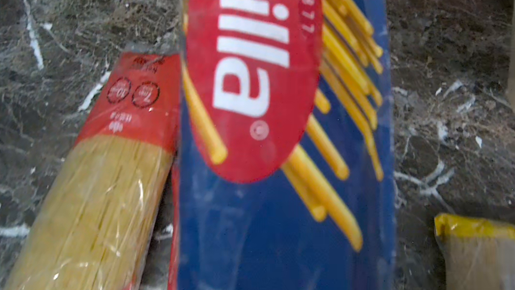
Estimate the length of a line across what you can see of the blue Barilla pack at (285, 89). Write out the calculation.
Actual span ≈ 4.7 cm
Opposite edges: (184, 88), (389, 91)
Span in the image = √((389 - 184)² + (91 - 88)²) = 205 px
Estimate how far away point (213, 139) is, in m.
0.06
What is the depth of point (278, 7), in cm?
7.2
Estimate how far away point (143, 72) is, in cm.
24.8
